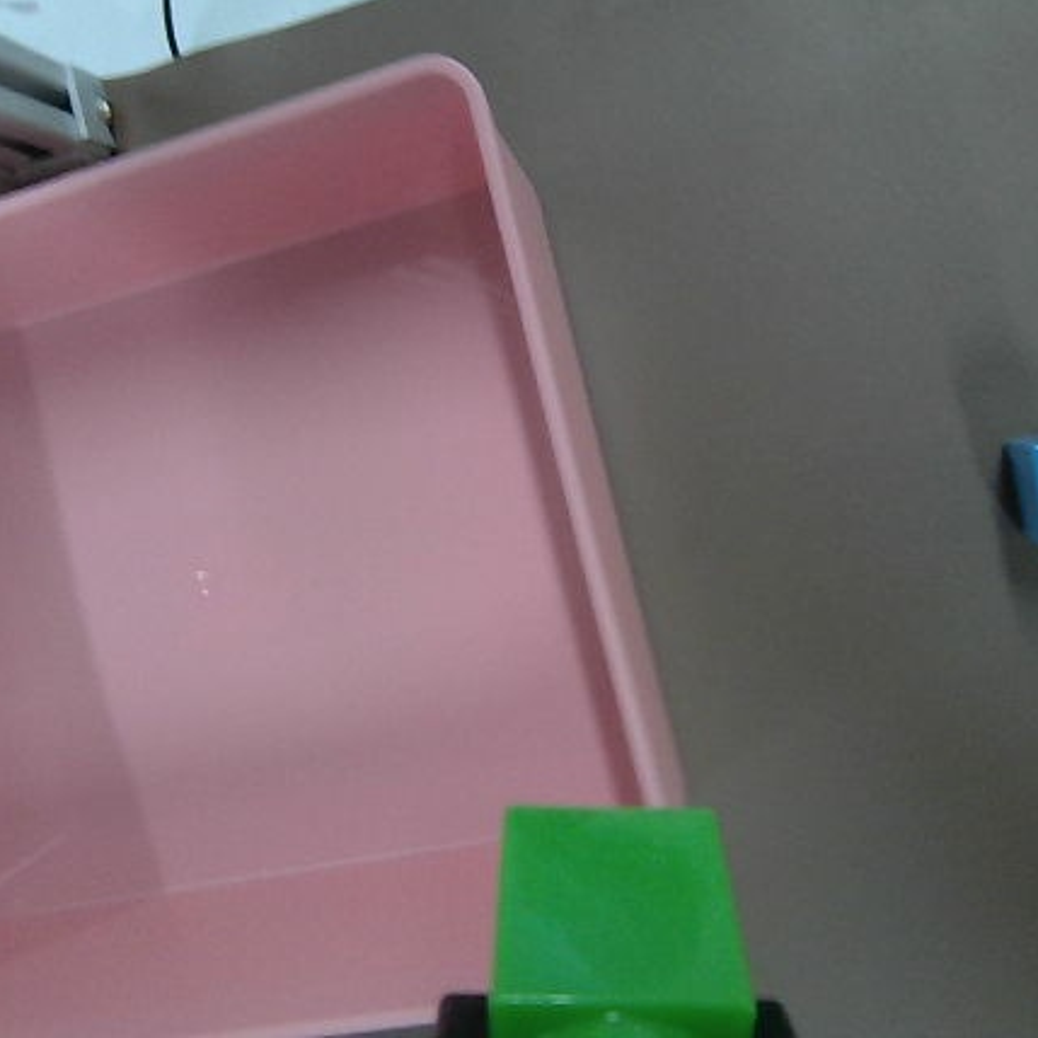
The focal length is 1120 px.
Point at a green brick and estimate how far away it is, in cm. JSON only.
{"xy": [618, 918], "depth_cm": 13.8}
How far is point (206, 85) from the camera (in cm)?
39.7
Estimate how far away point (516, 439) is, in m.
0.379
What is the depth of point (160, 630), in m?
0.412
